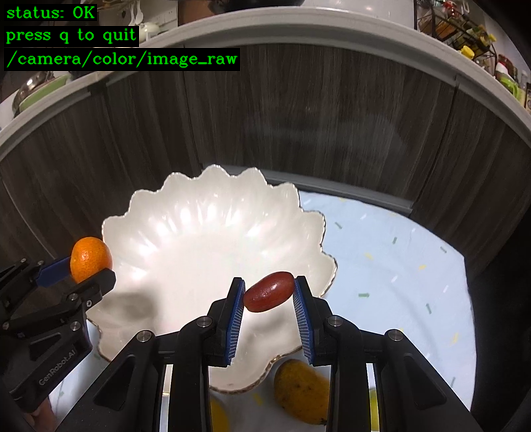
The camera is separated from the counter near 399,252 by 10.0 inches.
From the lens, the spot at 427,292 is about 8.1 inches away.
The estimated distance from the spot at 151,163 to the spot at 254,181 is 19.9 inches.
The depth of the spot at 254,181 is 10.9 inches.
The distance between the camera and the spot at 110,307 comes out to 6.6 inches.
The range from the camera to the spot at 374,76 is 10.1 inches.
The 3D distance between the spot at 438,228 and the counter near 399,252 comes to 13.3 inches.
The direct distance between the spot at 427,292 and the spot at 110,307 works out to 15.6 inches.
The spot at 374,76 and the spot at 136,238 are 18.8 inches apart.
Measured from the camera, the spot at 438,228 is 16.9 inches away.
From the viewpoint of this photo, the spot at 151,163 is 22.8 inches away.
